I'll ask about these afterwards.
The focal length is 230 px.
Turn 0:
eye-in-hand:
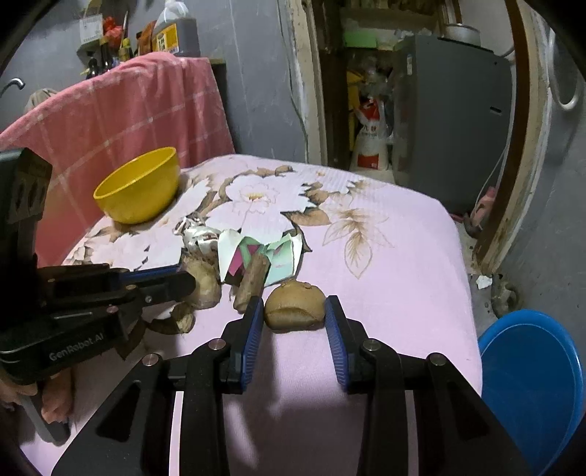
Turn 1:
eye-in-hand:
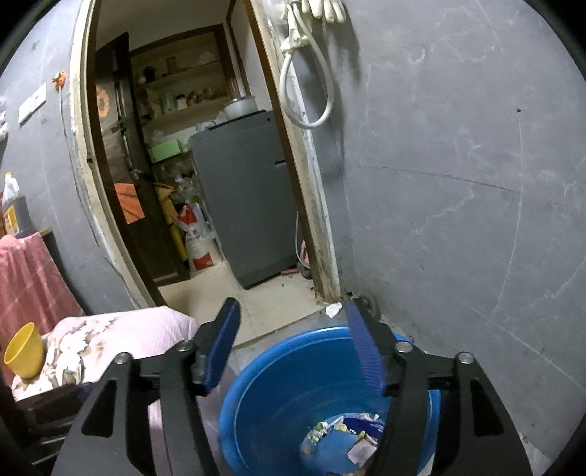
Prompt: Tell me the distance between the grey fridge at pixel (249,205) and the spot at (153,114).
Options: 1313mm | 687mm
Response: 1313mm

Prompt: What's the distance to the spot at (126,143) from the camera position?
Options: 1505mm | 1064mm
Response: 1064mm

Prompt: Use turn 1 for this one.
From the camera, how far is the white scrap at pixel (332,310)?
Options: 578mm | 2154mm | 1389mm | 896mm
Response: 896mm

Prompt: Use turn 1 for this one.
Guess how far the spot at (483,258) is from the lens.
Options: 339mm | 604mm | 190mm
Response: 339mm

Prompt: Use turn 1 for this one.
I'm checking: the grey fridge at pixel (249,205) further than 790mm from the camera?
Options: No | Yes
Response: Yes

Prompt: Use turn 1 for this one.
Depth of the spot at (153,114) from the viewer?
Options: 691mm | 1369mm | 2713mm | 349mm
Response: 1369mm

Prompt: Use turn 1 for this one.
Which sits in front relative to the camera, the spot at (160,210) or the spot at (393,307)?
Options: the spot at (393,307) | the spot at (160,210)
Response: the spot at (393,307)

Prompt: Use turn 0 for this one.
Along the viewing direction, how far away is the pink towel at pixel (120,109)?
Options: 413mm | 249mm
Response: 249mm

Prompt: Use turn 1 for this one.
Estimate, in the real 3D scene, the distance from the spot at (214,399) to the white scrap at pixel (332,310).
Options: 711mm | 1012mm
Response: 711mm

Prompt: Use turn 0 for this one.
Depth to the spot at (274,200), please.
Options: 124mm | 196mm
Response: 196mm

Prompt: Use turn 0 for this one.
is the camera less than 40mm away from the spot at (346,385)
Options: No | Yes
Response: No

